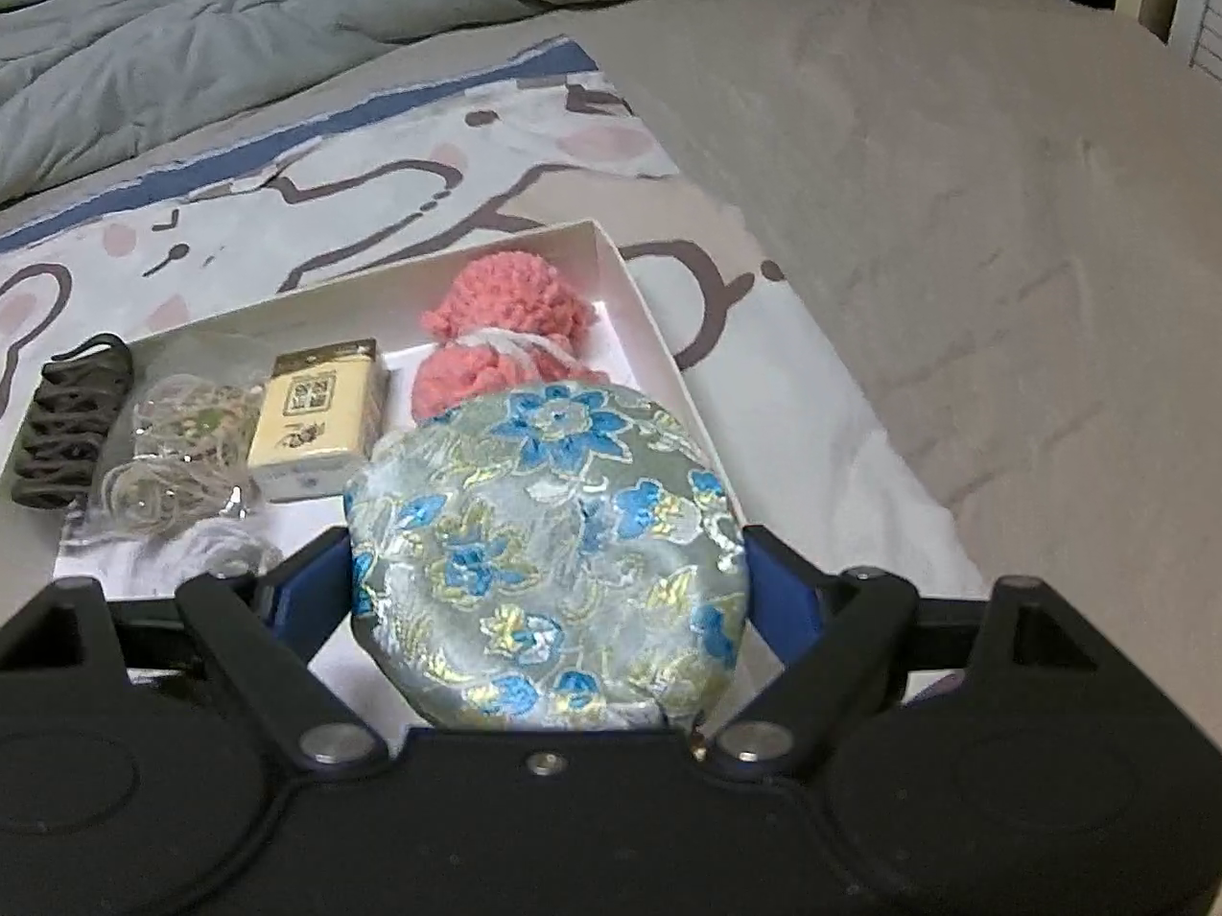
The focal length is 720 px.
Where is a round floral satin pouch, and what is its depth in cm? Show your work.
Location: (550, 554)
Opposite edges: (354, 564), (743, 548)
Size in pixels = √((743 − 354)² + (564 − 548)²) = 389 px
Real size ≈ 6.8 cm
Distance = focal length × real size / size in pixels = 720 × 6.8 / 389 = 12.6 cm
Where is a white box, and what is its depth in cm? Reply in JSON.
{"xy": [380, 303], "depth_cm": 34.6}
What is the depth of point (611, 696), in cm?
10.0
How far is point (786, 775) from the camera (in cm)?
5.1
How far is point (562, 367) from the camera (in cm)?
29.5
